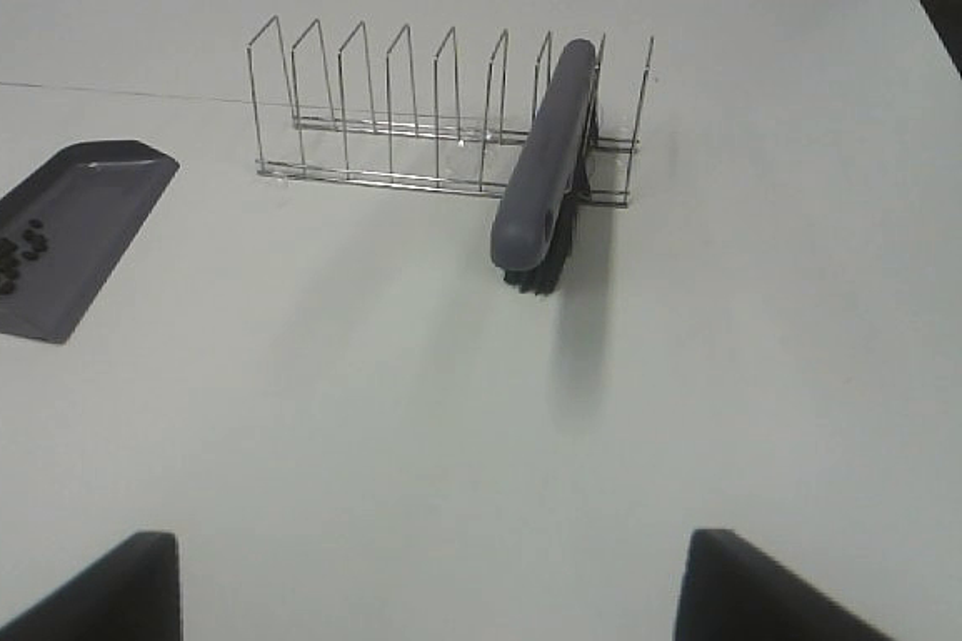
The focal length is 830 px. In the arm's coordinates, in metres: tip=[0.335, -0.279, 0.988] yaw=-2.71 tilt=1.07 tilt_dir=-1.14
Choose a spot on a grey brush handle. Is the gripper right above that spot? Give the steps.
Grey brush handle: at (522, 229)
Spot straight below the gripper: below the picture
Offset right in the picture: about 0.050 m
Offset up in the picture: about 0.254 m
Picture right, in the arm's axes = (cos(yaw), sin(yaw)) = (cos(-2.71), sin(-2.71)) = (-0.908, -0.418)
Picture up, in the arm's axes = (-sin(yaw), cos(yaw)) = (0.418, -0.908)
Move = offset right * picture right + offset up * picture up = 0.050 * (-0.908, -0.418) + 0.254 * (0.418, -0.908) = (0.061, -0.252) m
Goal = tip + move = (0.335, -0.279) + (0.061, -0.252) = (0.396, -0.531) m
Distance to move = sqrt(0.061^2 + (-0.252)^2) = 0.259 m
Lined up (within 0.02 m)? 0.259 >= 0.02, so no
